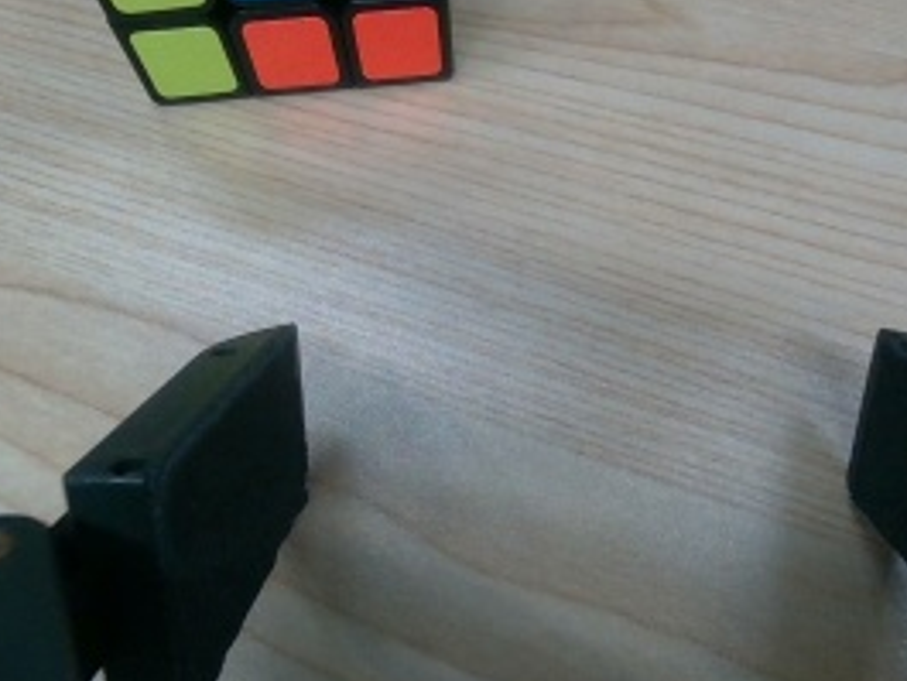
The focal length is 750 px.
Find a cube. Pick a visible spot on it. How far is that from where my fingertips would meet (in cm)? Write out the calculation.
Where the fingertips would meet: pixel (564, 385), depth ≈ 11.2 cm
Cube: pixel (251, 11), depth ≈ 12.0 cm
Forward = object depth − fingertip depth = 12.0 − 11.2 = 0.8 cm
Right of the fingertips ≈ -5.0 cm
Down from the fingertips ≈ -6.0 cm
Total distance = √(forward² + right² + down²) = √(0.8² + (-5.0)² + (-6.0)²) = 7.9 cm
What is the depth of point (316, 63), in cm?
13.0
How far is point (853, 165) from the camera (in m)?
0.13
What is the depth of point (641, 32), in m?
0.14
